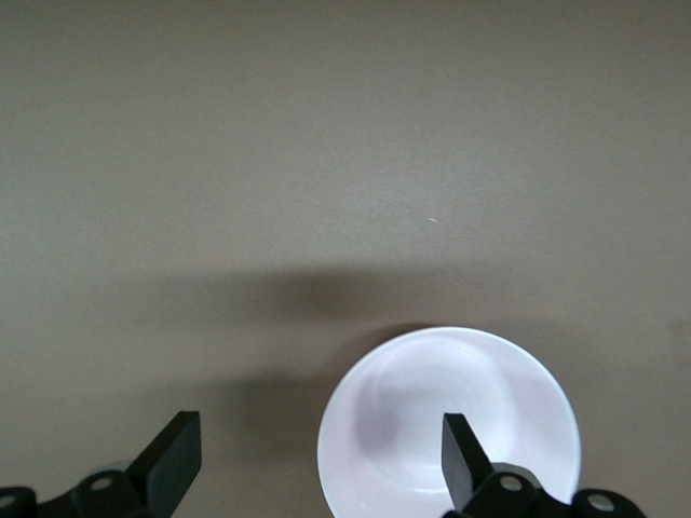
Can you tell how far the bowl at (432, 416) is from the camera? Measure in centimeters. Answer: roughly 23.3cm
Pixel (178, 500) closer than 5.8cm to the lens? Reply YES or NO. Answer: NO
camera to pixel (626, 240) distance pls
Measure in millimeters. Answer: roughly 228mm
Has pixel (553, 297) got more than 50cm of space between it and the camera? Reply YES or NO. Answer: NO
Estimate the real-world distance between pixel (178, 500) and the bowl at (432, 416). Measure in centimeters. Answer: roughly 14.3cm
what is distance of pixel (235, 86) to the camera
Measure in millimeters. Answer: roughly 231mm
